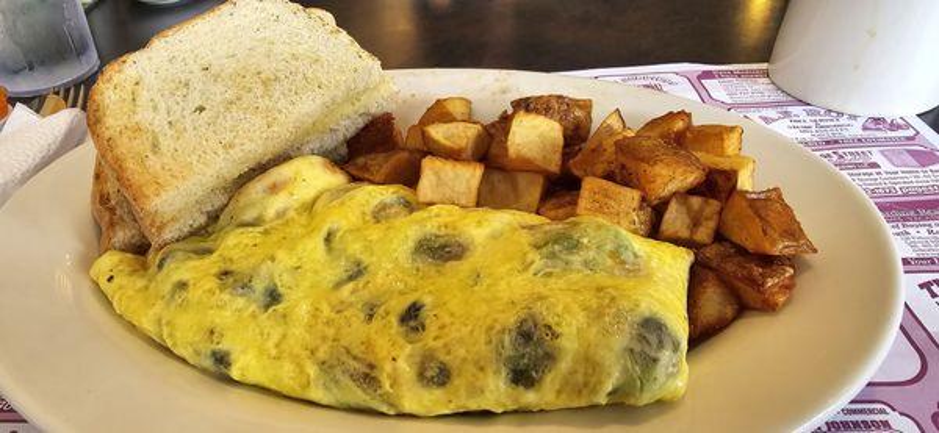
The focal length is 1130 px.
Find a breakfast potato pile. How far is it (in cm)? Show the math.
Pixel: (608, 185)
Edge pixels: (373, 119), (814, 250)
Apparent span = √((814 − 373)² + (250 − 119)²) = 460 px
Actual span ≈ 17.1 cm
Depth = focal length × actual span / apparent span = 1130 × 17.1 / 460 = 42.0 cm
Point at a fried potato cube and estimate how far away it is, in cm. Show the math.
Pixel: (764, 224)
Edge pixels: (725, 205), (817, 250)
Apparent span = √((817 − 725)² + (250 − 205)²) = 102 px
Actual span ≈ 3.6 cm
Depth = focal length × actual span / apparent span = 1130 × 3.6 / 102 = 39.9 cm
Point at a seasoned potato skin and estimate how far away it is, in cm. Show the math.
Pixel: (751, 274)
Edge pixels: (698, 250), (791, 293)
Apparent span = √((791 − 698)² + (293 − 250)²) = 102 px
Actual span ≈ 3.5 cm
Depth = focal length × actual span / apparent span = 1130 × 3.5 / 102 = 38.8 cm
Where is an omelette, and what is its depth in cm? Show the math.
Pixel: (410, 302)
Edge pixels: (91, 274), (687, 325)
Apparent span = √((687 − 91)² + (325 − 274)²) = 598 px
Actual span ≈ 19.4 cm
Depth = focal length × actual span / apparent span = 1130 × 19.4 / 598 = 36.7 cm
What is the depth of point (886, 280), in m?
0.39
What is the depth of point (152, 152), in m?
0.44
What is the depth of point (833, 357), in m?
0.36
